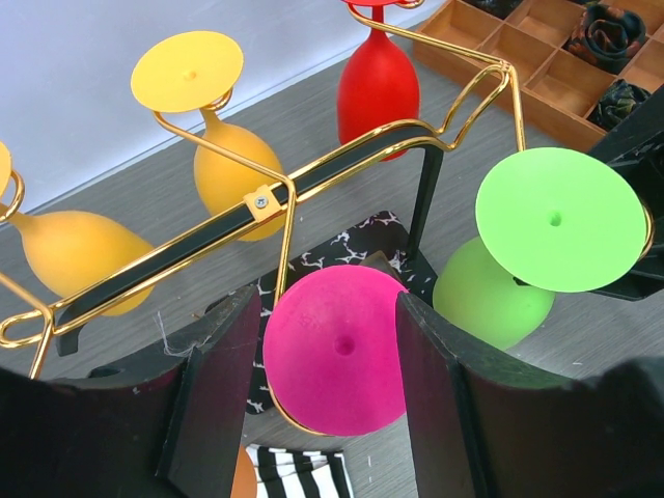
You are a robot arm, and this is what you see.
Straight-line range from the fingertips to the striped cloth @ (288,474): 13.5 inches.
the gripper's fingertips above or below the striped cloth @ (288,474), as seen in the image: Above.
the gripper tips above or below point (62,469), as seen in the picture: Above.
